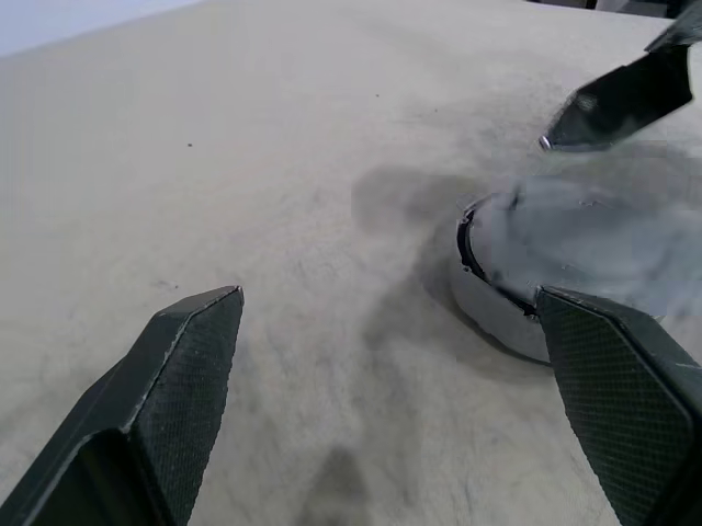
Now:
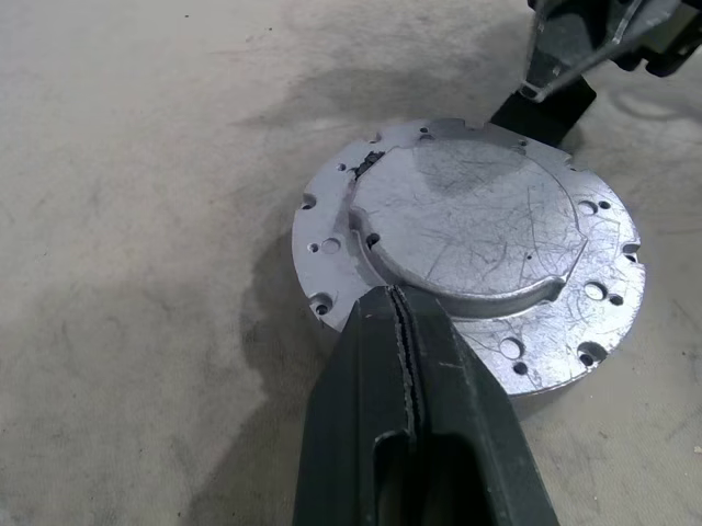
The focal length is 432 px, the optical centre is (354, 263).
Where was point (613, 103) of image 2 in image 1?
out of view
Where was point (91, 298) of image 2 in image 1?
[315, 251]
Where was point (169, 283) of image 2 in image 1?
[363, 251]
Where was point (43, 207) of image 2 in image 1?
[284, 199]
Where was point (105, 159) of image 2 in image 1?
[323, 177]
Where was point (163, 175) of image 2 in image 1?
[360, 192]
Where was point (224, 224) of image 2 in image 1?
[400, 224]
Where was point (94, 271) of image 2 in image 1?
[317, 238]
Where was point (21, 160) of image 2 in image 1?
[270, 171]
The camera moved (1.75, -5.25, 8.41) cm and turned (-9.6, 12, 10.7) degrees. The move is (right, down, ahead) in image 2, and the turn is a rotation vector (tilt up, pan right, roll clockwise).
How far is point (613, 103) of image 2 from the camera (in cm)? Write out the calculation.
Same point in image 1: out of view, so can't triangulate
Depth by eye ≈ 23.5 cm
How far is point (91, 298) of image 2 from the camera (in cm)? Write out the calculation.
Same point in image 1: (315, 251)
Lens distortion: small
With the camera's turn undone = (315, 251) rotated by (9.6, -12, -10.7) degrees = (211, 192)
Disparity in x = 211 - 91 = 120 px
Pixels from centre = 211 - 354 = -143 px
Depth = (focal length · move right - pixels from centre · move ahead) / disparity = (432 · 1.75 - (-143) · 8.41) / 120 = (756 - (-1202.63)) / 120 = 1958.63 / 120 = 16.3 cm
